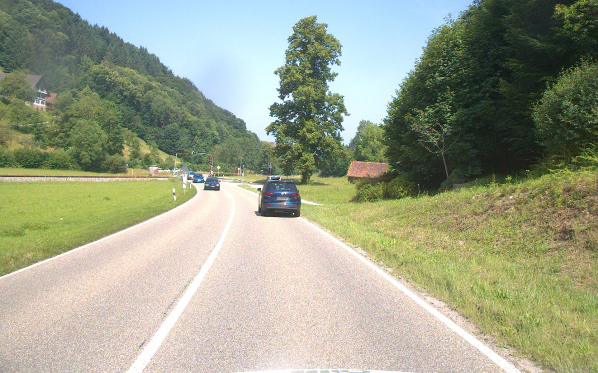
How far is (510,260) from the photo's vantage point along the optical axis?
834 centimetres

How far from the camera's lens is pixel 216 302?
6480mm

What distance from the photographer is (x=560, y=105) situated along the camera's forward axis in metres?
17.0

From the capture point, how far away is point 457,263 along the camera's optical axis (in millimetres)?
8827

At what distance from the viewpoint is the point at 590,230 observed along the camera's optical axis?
28.0 ft

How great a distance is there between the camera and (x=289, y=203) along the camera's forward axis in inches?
861

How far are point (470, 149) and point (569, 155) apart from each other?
10.1m

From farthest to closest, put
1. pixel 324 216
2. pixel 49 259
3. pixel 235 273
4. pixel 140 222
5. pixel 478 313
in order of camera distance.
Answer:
pixel 324 216 → pixel 140 222 → pixel 49 259 → pixel 235 273 → pixel 478 313

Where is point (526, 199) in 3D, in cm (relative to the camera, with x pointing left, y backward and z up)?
(-512, -1157, -35)

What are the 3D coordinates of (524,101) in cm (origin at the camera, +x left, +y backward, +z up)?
(-938, -2132, 330)

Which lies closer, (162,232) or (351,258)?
(351,258)

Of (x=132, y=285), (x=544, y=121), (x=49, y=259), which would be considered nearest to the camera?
(x=132, y=285)

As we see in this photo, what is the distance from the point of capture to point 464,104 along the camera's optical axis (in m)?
27.0

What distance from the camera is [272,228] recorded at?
16903mm

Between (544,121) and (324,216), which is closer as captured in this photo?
(544,121)

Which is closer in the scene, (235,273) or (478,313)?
(478,313)

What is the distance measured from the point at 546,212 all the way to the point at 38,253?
10226mm

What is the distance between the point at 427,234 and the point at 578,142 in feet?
24.0

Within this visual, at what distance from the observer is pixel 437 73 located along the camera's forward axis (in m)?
26.4

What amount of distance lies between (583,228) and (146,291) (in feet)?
23.3

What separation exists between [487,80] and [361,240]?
15.8 m

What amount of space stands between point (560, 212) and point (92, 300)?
851 cm

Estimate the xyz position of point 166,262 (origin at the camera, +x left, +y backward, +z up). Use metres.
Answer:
(2.64, -9.62, -1.44)
